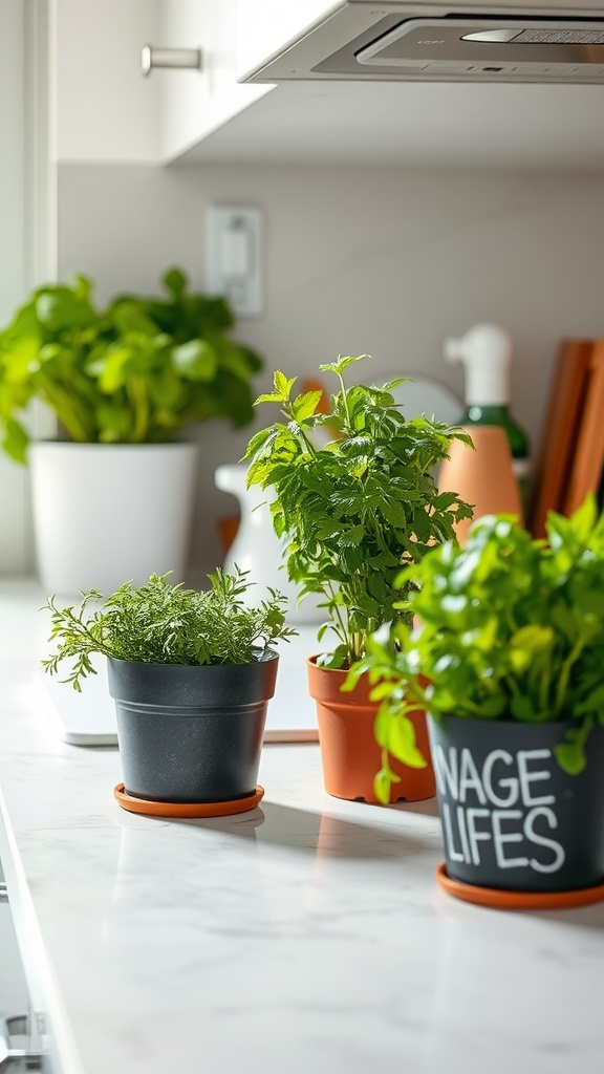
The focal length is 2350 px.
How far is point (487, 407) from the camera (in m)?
2.800
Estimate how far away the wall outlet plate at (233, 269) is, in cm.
285.6
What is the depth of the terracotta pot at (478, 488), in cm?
232.8
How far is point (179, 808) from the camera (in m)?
1.647
